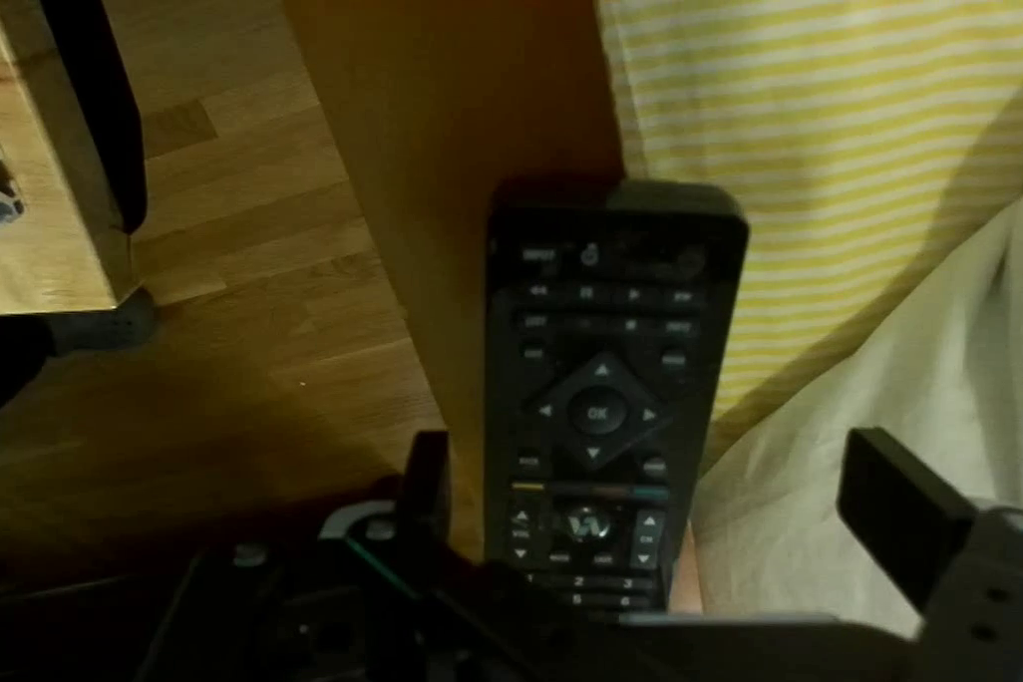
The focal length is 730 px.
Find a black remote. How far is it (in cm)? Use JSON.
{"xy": [612, 257], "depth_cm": 15.3}
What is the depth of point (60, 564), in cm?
169.8
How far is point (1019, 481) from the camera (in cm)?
22.8
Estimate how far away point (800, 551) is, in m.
0.28
